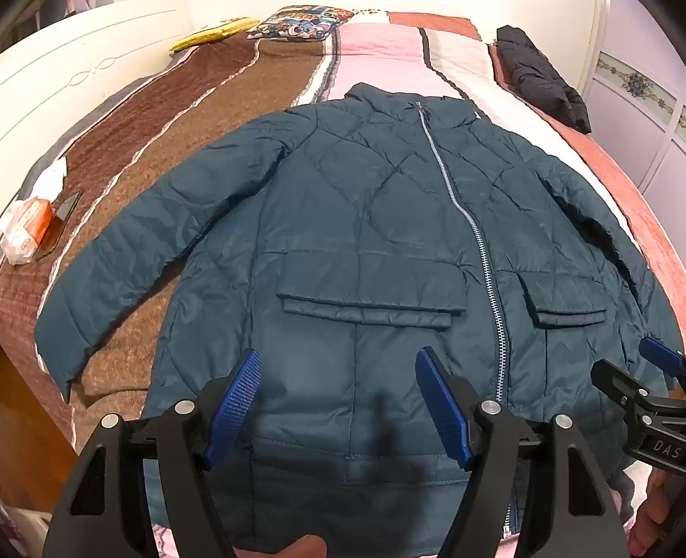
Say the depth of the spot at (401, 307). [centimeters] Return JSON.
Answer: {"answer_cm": 19}
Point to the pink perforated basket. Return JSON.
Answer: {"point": null}
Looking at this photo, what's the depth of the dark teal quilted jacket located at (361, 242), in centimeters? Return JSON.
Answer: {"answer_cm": 22}
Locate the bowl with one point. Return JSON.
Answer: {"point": null}
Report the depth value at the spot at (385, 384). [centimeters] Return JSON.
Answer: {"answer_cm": 16}
